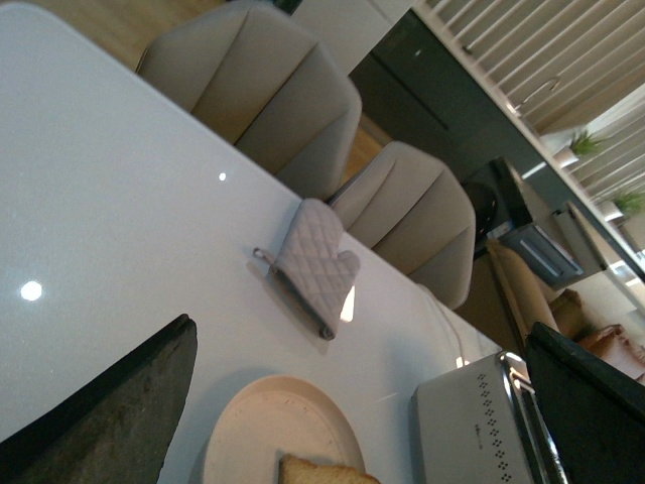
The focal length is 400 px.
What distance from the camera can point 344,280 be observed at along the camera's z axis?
69.5 centimetres

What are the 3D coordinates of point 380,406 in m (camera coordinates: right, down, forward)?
(0.091, 0.245, 0.617)

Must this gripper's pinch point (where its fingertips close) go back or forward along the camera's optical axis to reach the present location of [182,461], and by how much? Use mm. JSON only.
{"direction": "forward", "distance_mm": 279}

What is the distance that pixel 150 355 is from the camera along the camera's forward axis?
82 millimetres

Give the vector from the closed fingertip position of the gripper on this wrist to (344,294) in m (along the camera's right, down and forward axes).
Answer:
(0.029, 0.058, 0.568)

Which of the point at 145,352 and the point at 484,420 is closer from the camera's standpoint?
the point at 145,352

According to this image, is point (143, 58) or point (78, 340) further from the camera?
point (143, 58)

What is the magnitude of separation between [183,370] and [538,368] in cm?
8.3

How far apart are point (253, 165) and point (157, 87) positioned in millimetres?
237

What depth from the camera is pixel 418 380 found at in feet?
2.377

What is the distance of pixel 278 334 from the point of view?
1.841 feet

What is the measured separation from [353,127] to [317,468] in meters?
0.669

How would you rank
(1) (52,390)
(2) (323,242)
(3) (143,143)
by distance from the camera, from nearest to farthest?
(1) (52,390), (3) (143,143), (2) (323,242)

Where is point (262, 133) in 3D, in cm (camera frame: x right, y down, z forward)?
(-13.1, -25.2, 89.3)

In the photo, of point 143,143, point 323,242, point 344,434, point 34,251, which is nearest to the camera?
point 34,251

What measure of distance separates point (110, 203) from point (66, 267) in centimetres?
11.2

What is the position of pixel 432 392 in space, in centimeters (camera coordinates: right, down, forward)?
(17.7, 23.1, 63.6)

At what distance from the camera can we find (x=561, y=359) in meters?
0.085

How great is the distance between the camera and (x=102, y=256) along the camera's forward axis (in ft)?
1.487

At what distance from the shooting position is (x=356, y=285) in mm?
756

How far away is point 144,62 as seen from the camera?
724mm

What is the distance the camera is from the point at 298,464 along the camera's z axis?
438 mm

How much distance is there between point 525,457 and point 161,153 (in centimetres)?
63.7

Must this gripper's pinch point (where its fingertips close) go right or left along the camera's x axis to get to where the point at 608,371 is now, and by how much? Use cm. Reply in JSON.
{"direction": "right", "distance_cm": 4.9}

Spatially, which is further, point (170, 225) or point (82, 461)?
point (170, 225)

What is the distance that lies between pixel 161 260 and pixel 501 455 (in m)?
0.486

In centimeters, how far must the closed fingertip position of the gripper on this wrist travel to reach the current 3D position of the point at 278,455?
41.1
